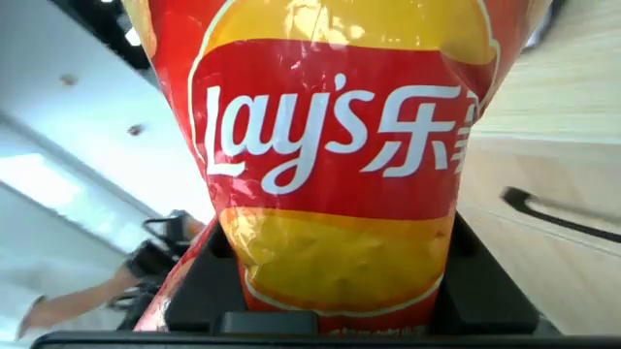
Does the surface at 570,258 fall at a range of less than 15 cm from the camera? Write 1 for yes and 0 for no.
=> 0
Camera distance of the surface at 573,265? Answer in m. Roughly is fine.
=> 0.32
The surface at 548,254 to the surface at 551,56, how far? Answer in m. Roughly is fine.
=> 0.20
